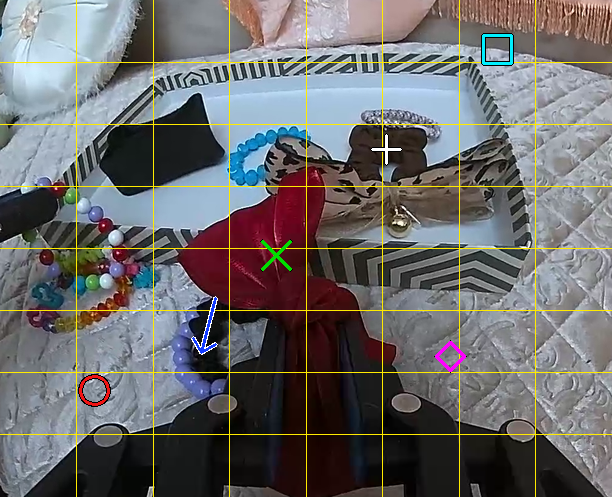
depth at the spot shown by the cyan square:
371 mm
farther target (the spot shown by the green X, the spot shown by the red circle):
The spot shown by the red circle
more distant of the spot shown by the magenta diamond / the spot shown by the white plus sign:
The spot shown by the white plus sign
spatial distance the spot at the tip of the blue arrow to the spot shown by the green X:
76 mm
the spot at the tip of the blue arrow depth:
164 mm
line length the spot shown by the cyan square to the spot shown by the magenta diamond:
404 mm
